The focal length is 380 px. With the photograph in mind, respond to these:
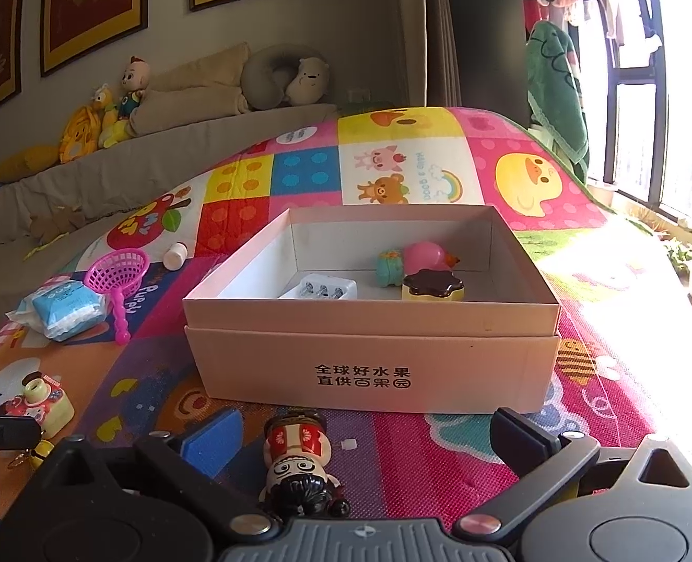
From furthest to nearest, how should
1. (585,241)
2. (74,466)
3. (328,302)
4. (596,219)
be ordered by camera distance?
(596,219)
(585,241)
(328,302)
(74,466)

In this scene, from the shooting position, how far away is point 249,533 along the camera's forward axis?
0.165 ft

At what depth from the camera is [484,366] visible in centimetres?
18.3

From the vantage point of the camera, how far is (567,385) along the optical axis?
0.209 m

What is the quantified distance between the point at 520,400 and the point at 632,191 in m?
3.119

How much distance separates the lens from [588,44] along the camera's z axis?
2.317 m

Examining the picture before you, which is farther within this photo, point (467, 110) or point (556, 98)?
point (556, 98)

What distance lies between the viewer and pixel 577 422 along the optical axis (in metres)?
0.180

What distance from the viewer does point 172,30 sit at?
4.154ft

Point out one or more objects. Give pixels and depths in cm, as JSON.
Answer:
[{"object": "small white bottle", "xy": [175, 256], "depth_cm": 44.5}, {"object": "small doll figure keychain", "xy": [301, 466], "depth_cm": 14.5}, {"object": "brown-lidded yellow case", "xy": [434, 285], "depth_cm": 24.9}, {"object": "pink toy", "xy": [426, 257], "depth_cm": 33.1}, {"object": "open cardboard box", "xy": [371, 366], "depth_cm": 19.5}, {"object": "white battery holder", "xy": [321, 288], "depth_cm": 33.0}]

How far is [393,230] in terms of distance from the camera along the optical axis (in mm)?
366

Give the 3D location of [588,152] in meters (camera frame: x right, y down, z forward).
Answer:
(0.959, -0.541, 1.288)

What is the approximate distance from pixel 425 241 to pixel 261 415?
0.740 feet

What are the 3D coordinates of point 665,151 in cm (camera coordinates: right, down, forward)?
(211.8, -94.4, 186.3)

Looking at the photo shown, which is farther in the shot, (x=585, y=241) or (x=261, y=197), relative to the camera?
(x=261, y=197)

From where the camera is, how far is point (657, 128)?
185.4 centimetres

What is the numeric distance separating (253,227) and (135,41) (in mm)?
1491

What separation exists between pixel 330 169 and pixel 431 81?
464 millimetres
